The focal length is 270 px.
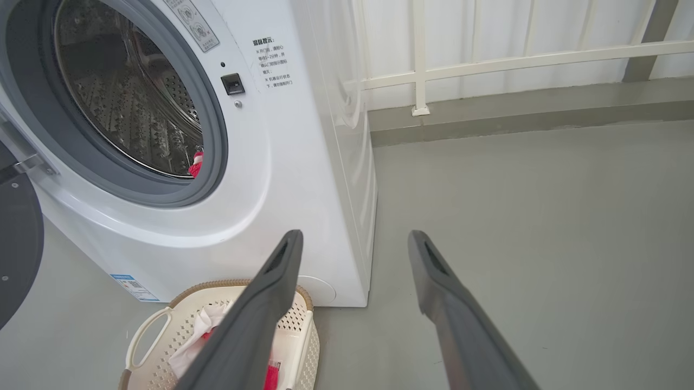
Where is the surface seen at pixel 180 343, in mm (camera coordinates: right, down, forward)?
(-311, 287, 489)

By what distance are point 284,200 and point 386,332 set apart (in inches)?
13.07

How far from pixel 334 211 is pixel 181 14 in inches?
11.44

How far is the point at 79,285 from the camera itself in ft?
2.615

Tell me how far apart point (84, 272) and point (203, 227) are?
0.750 meters

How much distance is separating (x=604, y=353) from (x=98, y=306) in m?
1.165

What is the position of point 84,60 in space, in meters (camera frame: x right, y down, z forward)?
(-0.550, -0.280, 0.528)

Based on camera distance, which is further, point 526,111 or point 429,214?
point 526,111

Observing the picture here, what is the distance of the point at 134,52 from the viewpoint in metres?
0.620

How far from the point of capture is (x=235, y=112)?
13.02 inches

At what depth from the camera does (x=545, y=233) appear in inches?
23.98

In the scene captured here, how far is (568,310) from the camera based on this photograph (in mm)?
465

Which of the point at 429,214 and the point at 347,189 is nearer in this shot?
the point at 347,189

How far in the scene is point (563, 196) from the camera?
0.683 metres

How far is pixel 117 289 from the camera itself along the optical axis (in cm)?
74.8

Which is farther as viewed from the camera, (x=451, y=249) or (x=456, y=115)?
(x=456, y=115)

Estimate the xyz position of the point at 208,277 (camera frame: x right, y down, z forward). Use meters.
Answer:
(-0.283, 0.176, 0.543)

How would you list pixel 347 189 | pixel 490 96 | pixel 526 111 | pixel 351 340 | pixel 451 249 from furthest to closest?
pixel 490 96, pixel 526 111, pixel 451 249, pixel 351 340, pixel 347 189

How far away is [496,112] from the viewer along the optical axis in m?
0.974

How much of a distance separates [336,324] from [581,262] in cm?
52.6

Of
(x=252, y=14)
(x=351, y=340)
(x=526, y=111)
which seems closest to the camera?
(x=252, y=14)

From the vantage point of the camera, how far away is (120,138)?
591mm

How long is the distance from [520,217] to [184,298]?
783 millimetres
